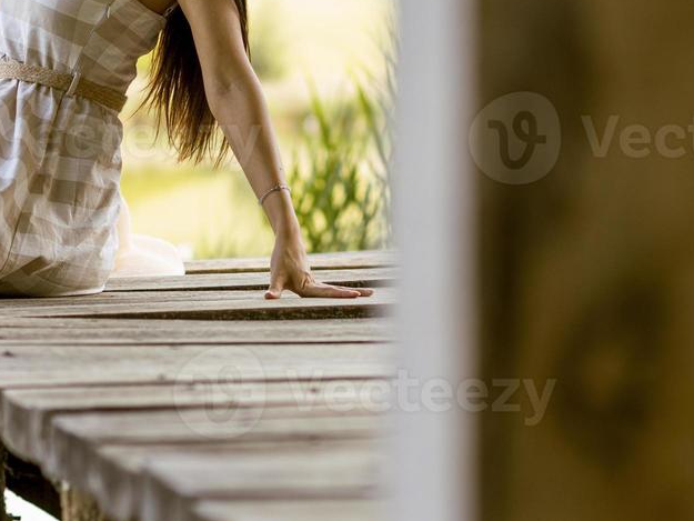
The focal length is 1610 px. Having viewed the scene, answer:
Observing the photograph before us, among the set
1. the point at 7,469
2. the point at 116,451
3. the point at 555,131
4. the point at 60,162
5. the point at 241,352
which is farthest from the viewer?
the point at 7,469

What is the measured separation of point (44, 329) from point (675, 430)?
1.38m

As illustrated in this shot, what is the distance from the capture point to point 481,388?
652mm

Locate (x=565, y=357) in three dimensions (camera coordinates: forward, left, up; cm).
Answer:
(66, -9, -4)

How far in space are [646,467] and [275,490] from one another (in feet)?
1.76

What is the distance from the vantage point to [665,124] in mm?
653

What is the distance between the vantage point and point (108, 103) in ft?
7.74

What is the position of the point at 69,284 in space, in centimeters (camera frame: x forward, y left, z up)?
(236, 41, -4)

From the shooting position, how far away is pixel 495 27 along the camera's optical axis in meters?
0.64

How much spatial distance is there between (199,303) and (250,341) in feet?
1.15

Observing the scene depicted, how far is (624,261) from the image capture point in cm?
65

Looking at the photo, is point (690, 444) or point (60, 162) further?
point (60, 162)

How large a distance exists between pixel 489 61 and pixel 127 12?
67.1 inches

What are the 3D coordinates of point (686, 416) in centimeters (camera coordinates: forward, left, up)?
(66, -14, -6)

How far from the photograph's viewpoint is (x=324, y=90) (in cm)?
441

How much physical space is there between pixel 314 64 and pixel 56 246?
11995mm

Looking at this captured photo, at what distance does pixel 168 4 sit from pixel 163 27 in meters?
0.06

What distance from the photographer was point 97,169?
235 centimetres

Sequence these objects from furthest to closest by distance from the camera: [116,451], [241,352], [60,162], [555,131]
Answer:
[60,162]
[241,352]
[116,451]
[555,131]

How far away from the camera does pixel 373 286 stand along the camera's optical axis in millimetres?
2657

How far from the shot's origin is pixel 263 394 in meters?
1.54

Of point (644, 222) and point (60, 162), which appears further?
point (60, 162)

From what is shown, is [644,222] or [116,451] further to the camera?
[116,451]
